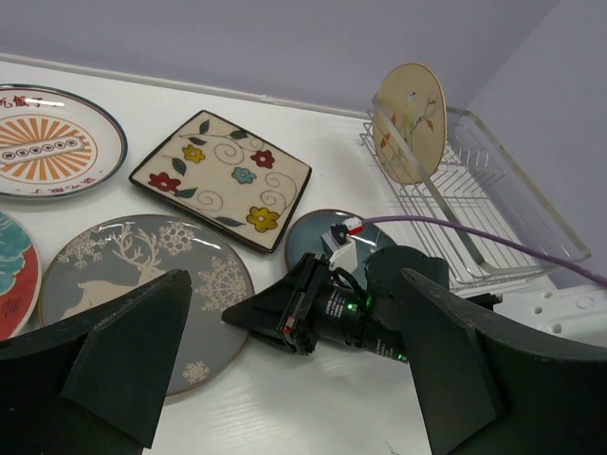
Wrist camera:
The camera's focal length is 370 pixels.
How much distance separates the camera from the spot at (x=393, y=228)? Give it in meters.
0.65
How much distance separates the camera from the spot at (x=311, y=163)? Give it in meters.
0.67
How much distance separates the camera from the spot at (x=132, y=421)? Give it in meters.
0.10
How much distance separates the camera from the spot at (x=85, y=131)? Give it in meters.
0.50
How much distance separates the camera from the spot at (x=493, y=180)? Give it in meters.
0.92
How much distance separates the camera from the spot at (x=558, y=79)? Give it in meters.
0.79
